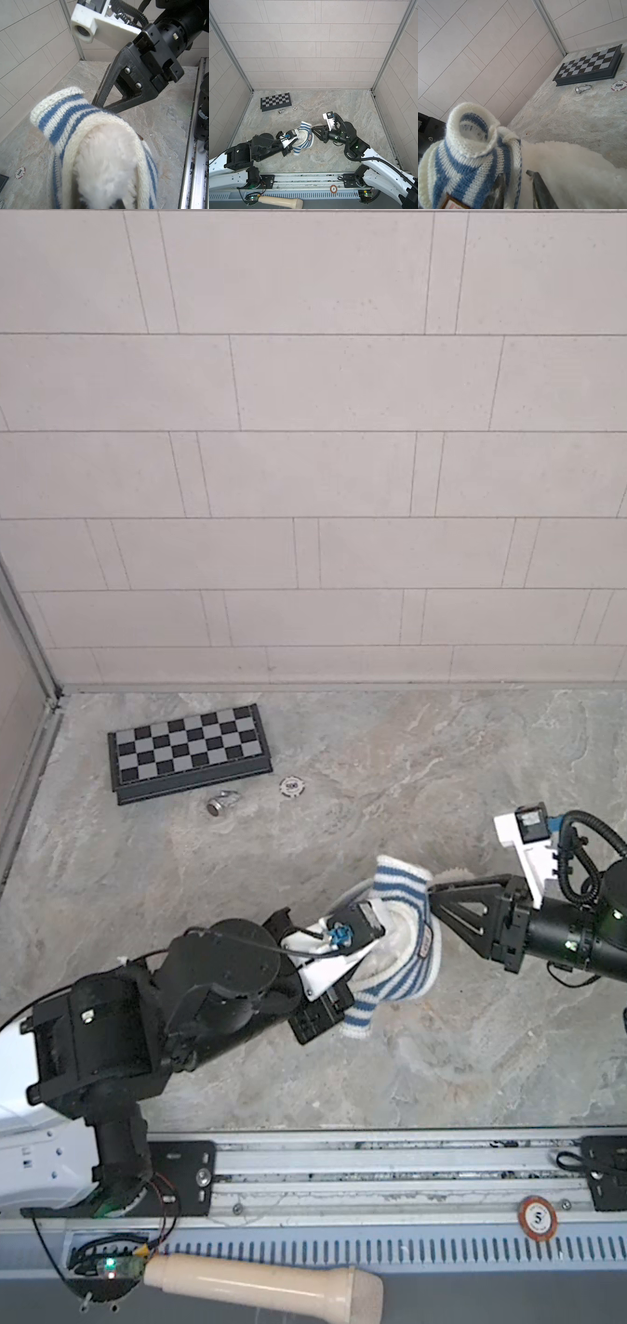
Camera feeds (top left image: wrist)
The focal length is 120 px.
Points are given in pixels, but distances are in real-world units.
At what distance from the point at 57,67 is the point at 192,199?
2.752ft

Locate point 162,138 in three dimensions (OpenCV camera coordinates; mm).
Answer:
(190, 106, 384)

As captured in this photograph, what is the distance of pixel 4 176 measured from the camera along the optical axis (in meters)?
0.407

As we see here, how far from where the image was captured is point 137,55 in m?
0.138

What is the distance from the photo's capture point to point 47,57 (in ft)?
2.293

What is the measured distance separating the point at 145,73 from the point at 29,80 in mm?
680

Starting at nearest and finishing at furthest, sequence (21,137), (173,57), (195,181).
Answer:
(173,57) → (195,181) → (21,137)

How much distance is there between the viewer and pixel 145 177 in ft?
0.271

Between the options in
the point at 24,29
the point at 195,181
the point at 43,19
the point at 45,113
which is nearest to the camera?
the point at 45,113

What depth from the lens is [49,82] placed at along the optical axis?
2.405 feet

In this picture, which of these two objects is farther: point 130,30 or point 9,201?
point 9,201

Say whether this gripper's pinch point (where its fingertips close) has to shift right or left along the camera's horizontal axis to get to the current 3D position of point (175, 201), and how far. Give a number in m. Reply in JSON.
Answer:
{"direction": "right", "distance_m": 0.179}

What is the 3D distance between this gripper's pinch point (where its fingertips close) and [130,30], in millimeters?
146

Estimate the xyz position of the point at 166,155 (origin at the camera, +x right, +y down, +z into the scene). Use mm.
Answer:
(186, 145, 350)

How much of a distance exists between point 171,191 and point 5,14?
85.0 cm

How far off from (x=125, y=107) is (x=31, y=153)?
489mm

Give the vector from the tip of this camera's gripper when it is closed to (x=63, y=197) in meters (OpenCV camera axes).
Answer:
(-0.025, 0.005, -0.013)

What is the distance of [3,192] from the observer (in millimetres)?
384

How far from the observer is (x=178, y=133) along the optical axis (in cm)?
38.5

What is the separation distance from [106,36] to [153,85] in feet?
0.281

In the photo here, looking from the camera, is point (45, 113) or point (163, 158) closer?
point (45, 113)

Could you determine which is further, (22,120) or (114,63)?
(22,120)

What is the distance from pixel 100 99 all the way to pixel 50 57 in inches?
27.78

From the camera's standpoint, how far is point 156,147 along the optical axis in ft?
1.219

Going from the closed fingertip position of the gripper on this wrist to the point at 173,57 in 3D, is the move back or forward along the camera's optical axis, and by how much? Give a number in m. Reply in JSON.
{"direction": "forward", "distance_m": 0.045}

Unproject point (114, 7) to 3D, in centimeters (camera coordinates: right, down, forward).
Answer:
(1.2, -10.9, 14.7)

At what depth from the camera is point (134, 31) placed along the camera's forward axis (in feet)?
0.451
